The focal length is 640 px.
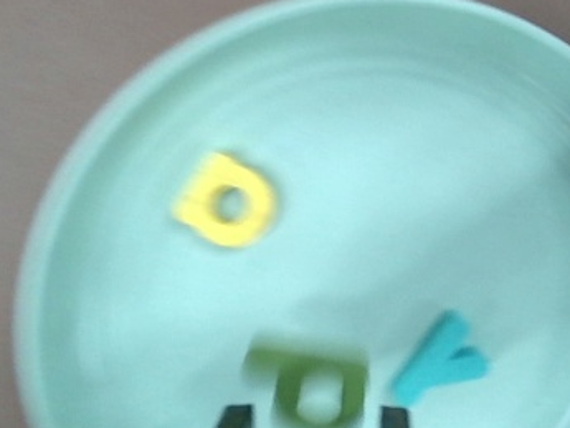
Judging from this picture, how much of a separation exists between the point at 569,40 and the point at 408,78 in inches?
2.20

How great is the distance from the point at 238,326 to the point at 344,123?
0.071m

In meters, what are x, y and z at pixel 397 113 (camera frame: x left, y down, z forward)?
(-0.034, -0.030, 0.190)

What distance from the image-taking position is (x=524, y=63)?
0.174 meters

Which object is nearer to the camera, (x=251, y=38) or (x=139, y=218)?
(x=251, y=38)

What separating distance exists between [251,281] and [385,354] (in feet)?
0.163

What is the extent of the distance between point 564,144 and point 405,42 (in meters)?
0.058

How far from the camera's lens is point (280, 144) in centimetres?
19.2

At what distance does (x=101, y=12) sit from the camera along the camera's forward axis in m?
0.192

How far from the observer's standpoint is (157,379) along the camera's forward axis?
0.203m

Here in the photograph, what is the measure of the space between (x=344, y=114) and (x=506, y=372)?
0.335ft

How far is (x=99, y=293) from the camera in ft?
0.633

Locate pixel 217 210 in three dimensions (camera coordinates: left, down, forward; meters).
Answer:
(0.020, -0.001, 0.196)

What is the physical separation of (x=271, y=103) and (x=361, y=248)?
0.053 metres

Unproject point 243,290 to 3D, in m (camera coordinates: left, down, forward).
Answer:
(0.012, 0.024, 0.201)

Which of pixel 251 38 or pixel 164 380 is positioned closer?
pixel 251 38

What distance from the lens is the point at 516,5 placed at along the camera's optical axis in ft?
0.626

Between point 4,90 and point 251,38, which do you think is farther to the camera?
point 4,90

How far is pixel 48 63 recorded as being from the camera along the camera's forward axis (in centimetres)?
19.4

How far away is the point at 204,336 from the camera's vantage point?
203 mm

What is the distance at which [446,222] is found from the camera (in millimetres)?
198
